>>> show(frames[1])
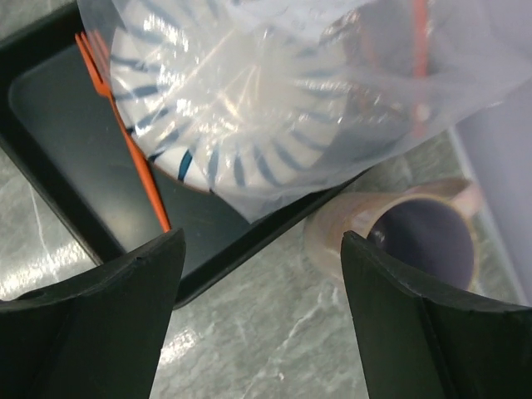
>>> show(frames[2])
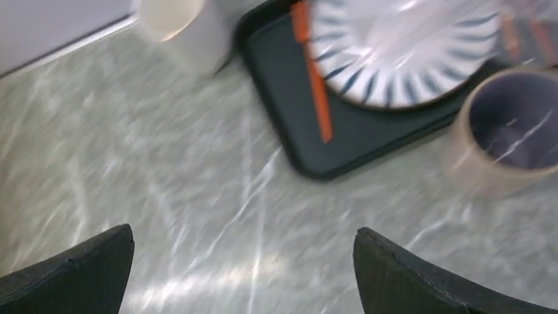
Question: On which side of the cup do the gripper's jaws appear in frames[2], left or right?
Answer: Right

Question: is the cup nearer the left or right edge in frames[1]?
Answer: Right

